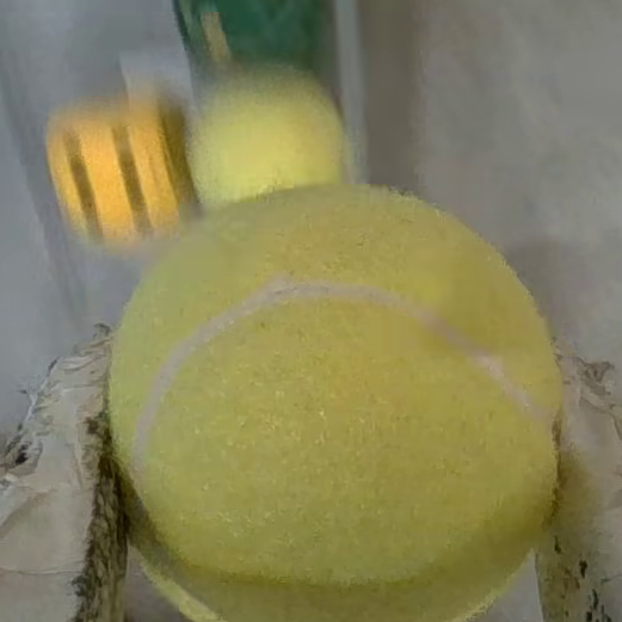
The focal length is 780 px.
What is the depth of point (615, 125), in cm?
33.5
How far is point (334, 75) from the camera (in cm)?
34.2
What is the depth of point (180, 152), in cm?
32.8
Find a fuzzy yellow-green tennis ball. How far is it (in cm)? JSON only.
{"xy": [269, 133], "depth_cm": 30.0}
